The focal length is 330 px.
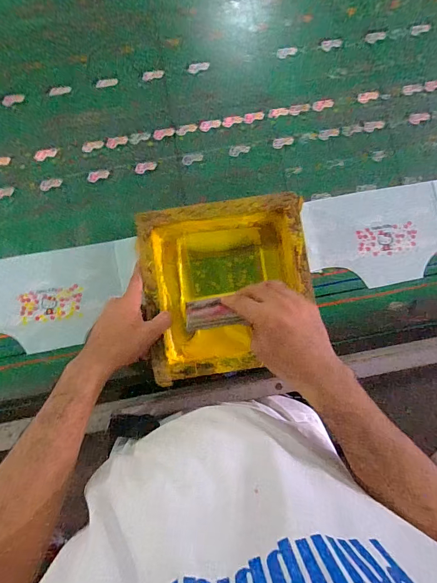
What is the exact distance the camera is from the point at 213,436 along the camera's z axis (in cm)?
35.4

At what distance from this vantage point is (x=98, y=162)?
539 millimetres

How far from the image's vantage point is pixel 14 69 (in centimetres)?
56.1

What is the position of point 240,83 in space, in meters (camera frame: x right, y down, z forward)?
(0.037, -0.351, 0.558)

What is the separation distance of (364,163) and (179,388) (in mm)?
470

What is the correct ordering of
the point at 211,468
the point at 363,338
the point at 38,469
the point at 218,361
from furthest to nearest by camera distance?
the point at 363,338 > the point at 218,361 > the point at 38,469 > the point at 211,468

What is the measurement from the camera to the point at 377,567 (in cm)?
20.9

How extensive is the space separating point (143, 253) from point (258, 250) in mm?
178

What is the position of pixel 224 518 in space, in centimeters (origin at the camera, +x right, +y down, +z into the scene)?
(0.5, 17.1, 24.9)

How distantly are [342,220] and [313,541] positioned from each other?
44.3cm

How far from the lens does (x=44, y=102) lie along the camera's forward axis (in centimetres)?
55.6

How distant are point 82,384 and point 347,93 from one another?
1.992 ft

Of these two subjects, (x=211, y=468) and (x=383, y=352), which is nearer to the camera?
(x=211, y=468)

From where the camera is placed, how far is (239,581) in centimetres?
20.3

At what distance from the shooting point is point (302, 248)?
48.0cm

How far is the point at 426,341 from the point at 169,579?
1.613 ft

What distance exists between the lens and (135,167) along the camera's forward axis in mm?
536

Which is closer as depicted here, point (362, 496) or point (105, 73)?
point (362, 496)

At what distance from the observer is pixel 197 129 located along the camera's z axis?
543mm

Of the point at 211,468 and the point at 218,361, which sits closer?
the point at 211,468

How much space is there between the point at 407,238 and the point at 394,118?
0.207m

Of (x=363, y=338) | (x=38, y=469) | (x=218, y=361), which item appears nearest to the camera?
(x=38, y=469)

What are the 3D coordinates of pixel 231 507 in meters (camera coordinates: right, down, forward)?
(0.010, 0.169, 0.259)
